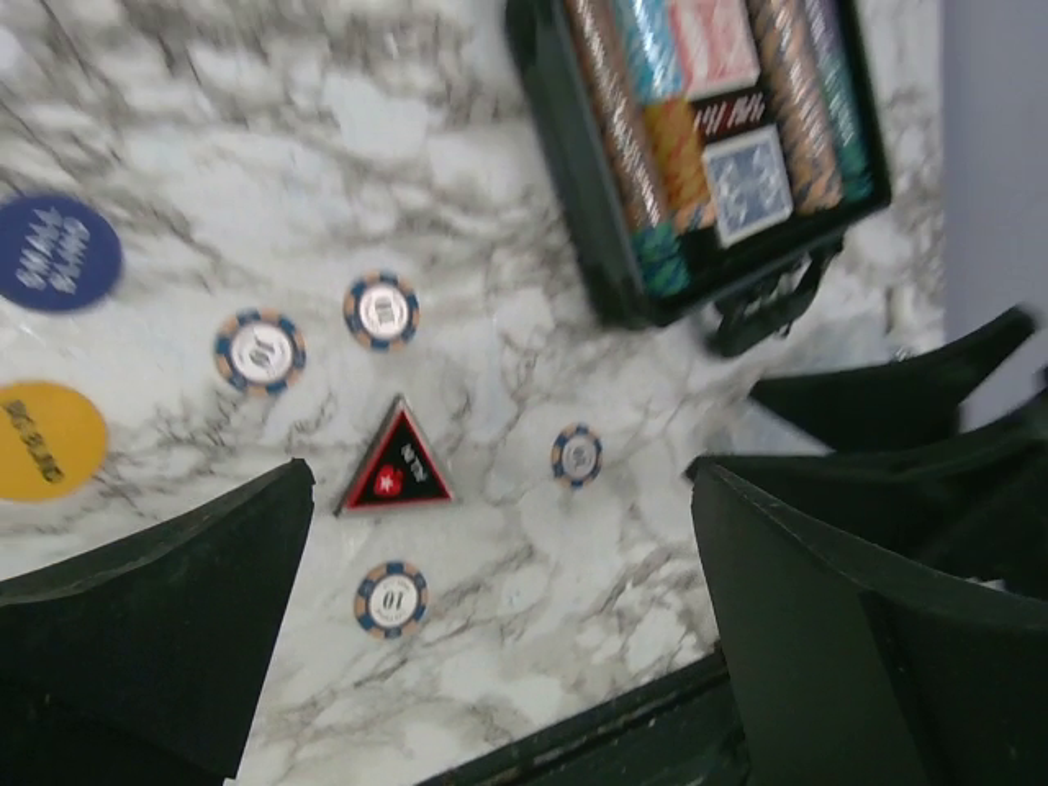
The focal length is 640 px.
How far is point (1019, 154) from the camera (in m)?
0.658
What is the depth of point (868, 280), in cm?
61.0
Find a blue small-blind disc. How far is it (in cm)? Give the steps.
Position in the image: (59, 249)
Edges: (61, 195), (61, 311)
Size in pixels = 311 - 195 = 116 px
Physical size ~ 4.6 cm
Depth = focal length * physical size / size in pixels = 640 * 4.6 / 116 = 25.4 cm
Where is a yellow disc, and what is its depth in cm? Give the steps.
Position in the image: (53, 429)
Edges: (53, 383), (53, 498)
Size in pixels = 498 - 383 = 115 px
Physical size ~ 4.6 cm
Depth = focal length * physical size / size in pixels = 640 * 4.6 / 115 = 25.6 cm
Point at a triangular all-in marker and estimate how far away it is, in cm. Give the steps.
Position in the image: (398, 474)
Edges: (383, 418), (395, 506)
Size in pixels = sqrt((395 - 383)**2 + (506 - 418)**2) = 89 px
Physical size ~ 4.6 cm
Depth = focal length * physical size / size in pixels = 640 * 4.6 / 89 = 33.1 cm
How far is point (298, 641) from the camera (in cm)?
31.2
